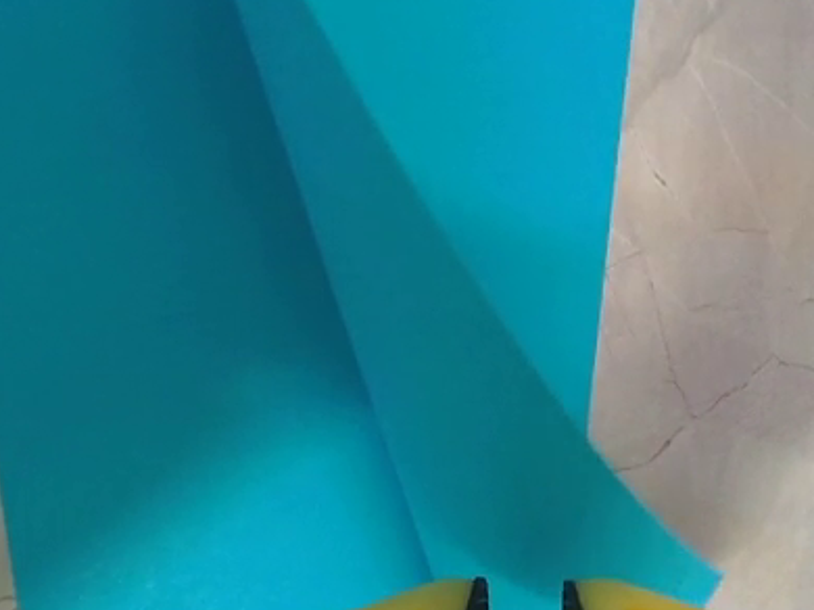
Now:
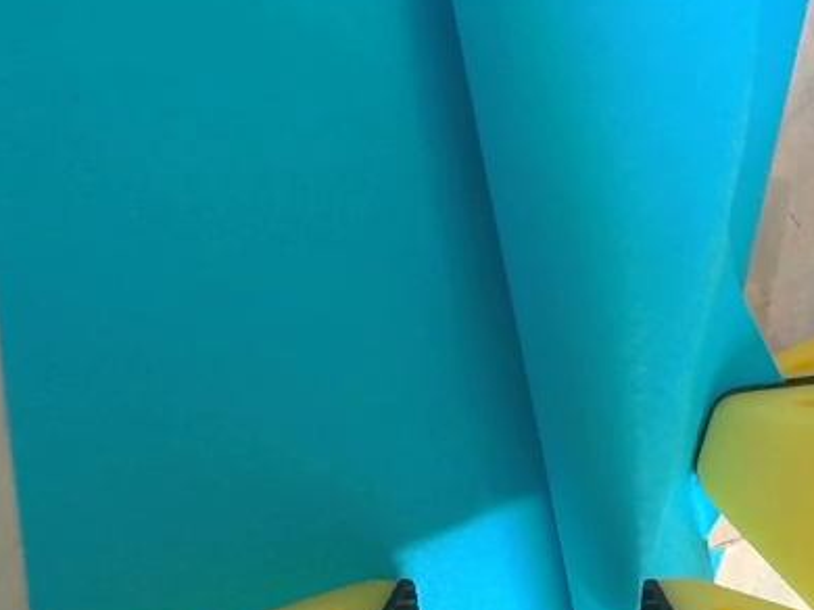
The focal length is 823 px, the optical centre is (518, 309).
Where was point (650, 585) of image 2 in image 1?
on the gripper
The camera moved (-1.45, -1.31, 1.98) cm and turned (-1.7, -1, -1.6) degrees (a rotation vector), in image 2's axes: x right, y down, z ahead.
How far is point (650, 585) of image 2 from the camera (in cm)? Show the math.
Match in image 1: it moves with the camera, so can't triangulate
Depth by eye ≈ 8.7 cm
